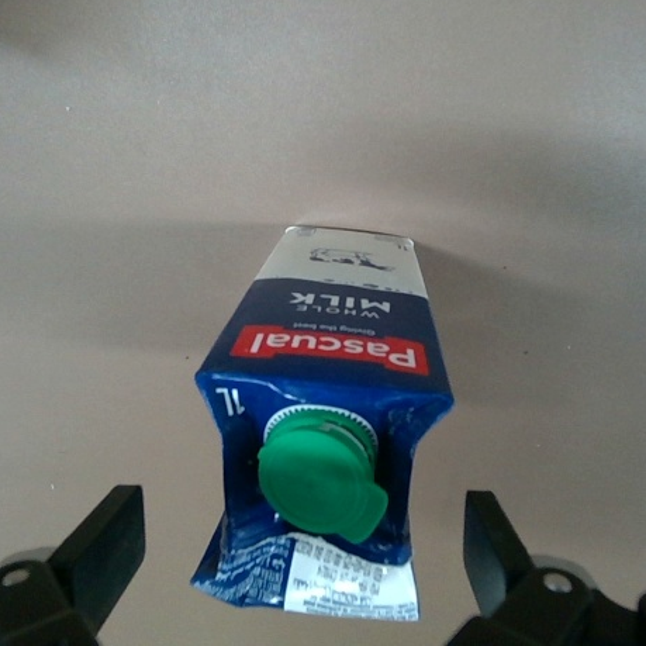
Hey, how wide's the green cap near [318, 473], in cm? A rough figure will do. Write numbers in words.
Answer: three centimetres
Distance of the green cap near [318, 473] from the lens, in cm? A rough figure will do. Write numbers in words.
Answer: fourteen centimetres
